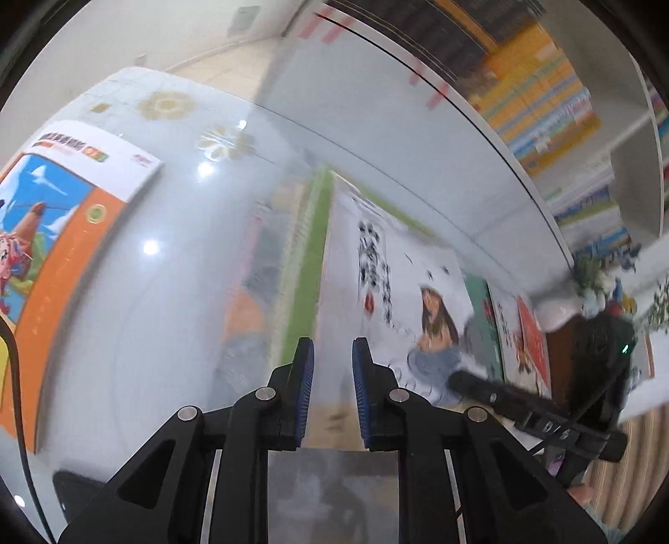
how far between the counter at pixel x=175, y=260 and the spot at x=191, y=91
27.0 cm
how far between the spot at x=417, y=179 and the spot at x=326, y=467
41.8 cm
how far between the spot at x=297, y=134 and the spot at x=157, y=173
20.2 cm
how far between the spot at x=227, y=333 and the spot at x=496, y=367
37.9 cm
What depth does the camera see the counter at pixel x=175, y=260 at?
16.8 cm
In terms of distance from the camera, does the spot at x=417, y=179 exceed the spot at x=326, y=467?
Yes
